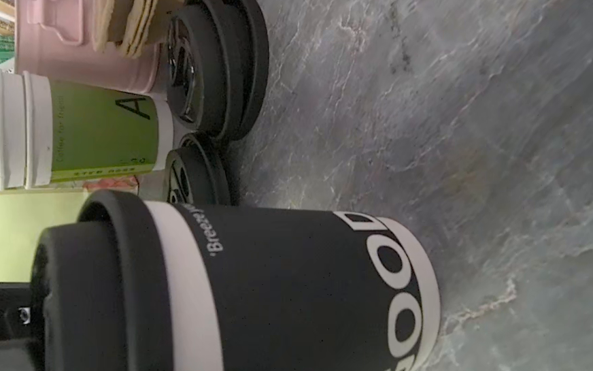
Q: Compute the depth of the pink straw holder at pixel (64, 26) in camera coordinates.
A: About 15.8 inches.
Q: Could you tell me how far apart the spot at (587, 15) and the pink straw holder at pixel (64, 26) really are?
A: My estimate is 15.9 inches.
Q: what depth is the spot at (266, 133) at
A: Approximately 10.8 inches.
Q: Ranking the spot at (331, 61) and the spot at (55, 148) by distance from the camera, which comes out farther?
A: I think the spot at (55, 148).
Q: The spot at (562, 73) or the spot at (111, 5): which one is nearer the camera?
A: Going with the spot at (562, 73).
Q: From this vantage point, how far off is the spot at (574, 192)?
A: Depth: 5.0 inches.
Q: Depth of the spot at (587, 15) from the viewer?
A: Its depth is about 4.8 inches.
Q: Report the point-to-point distance between the spot at (562, 73) and the spot at (266, 133).
A: I'd say 6.8 inches.
